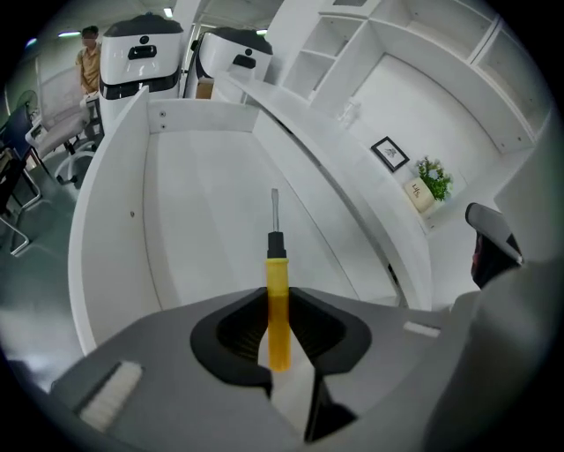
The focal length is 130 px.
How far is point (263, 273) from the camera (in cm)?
17.5
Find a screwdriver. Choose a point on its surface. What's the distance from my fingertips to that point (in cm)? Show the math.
Where the fingertips would meet: at (288, 284), depth ≈ 11.0 cm
Screwdriver: at (278, 265), depth ≈ 10.8 cm
Forward = object depth - fingertip depth = 10.8 - 11.0 = -0.2 cm
Right of the fingertips ≈ -0.9 cm
Down from the fingertips ≈ -1.8 cm
Straight-line distance = √(forward² + right² + down²) = √((-0.2)² + (-0.9)² + (-1.8)²) = 2.0 cm
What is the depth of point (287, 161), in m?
0.284
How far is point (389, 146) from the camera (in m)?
0.446
